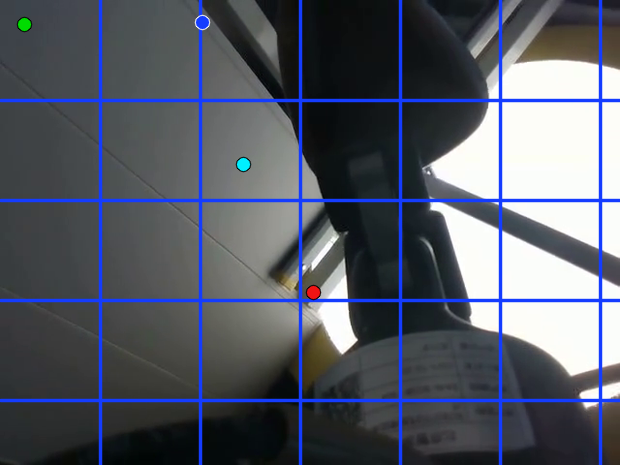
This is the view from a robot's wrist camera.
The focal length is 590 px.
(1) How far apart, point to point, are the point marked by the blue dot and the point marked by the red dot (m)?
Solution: 1.04 metres
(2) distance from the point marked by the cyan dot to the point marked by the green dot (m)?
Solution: 0.71 metres
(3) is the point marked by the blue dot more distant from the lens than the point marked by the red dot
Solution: no
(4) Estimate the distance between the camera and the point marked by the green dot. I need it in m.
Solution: 1.27 metres
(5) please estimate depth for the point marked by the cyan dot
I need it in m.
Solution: 1.80 metres
